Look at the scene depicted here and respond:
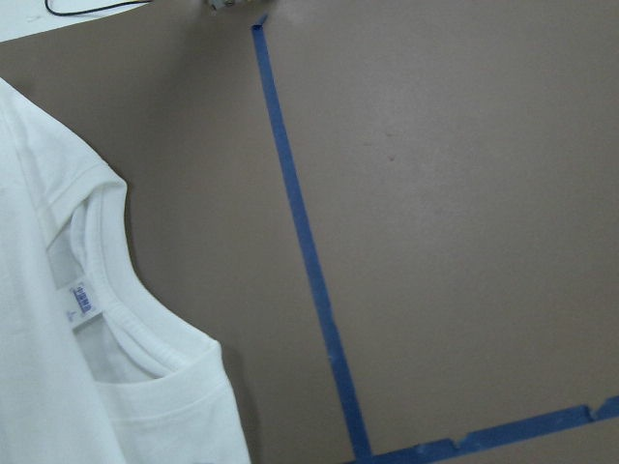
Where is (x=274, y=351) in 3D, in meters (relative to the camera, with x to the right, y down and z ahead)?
(-0.021, 0.070, 0.259)

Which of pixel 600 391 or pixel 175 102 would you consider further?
pixel 175 102

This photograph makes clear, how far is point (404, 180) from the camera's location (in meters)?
0.296

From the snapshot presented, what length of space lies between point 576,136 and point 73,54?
0.399 meters

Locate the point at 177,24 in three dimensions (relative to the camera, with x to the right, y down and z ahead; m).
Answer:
(-0.114, -0.177, 0.383)

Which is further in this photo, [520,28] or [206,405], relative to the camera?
[520,28]

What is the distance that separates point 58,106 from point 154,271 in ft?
0.576

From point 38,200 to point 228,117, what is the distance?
14.9 centimetres

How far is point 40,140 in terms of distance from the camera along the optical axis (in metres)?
0.345

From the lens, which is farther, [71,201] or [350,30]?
[350,30]

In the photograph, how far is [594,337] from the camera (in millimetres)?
242

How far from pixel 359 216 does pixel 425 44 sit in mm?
154

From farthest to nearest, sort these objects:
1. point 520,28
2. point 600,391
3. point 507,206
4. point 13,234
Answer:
point 520,28 → point 13,234 → point 507,206 → point 600,391

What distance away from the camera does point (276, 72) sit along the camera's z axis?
34.7 cm

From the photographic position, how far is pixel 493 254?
268mm

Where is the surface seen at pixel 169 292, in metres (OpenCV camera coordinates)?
(-0.089, 0.039, 0.282)

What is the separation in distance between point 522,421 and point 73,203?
1.022 feet

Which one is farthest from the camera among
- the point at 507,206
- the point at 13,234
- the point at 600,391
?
the point at 13,234

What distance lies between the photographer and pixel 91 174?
1.063ft

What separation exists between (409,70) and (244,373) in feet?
0.800

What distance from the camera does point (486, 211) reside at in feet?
0.920

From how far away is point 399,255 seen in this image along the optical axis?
0.274 metres

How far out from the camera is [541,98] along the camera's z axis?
0.311 meters
